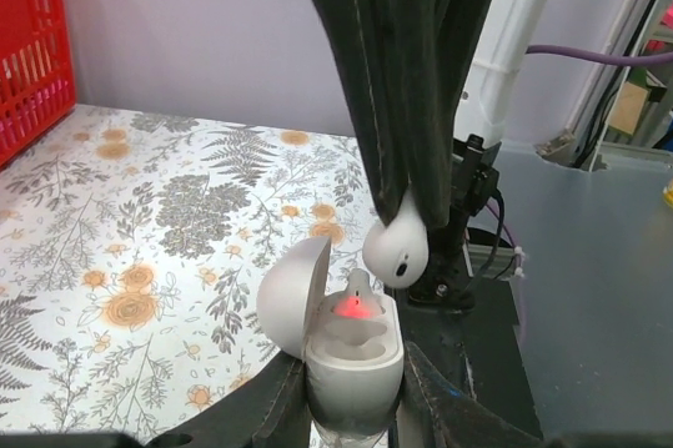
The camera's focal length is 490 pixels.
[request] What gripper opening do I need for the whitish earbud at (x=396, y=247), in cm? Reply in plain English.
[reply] The width across the whitish earbud at (x=396, y=247) works out to 1.6cm.
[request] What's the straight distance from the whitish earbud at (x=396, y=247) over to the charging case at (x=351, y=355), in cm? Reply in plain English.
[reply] The 3D distance between the whitish earbud at (x=396, y=247) and the charging case at (x=351, y=355) comes to 2.7cm.
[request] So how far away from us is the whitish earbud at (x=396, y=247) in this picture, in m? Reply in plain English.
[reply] The whitish earbud at (x=396, y=247) appears at a camera distance of 0.106m.
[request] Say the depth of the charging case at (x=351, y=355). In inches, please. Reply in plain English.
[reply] The camera sees the charging case at (x=351, y=355) at a depth of 4.4in.
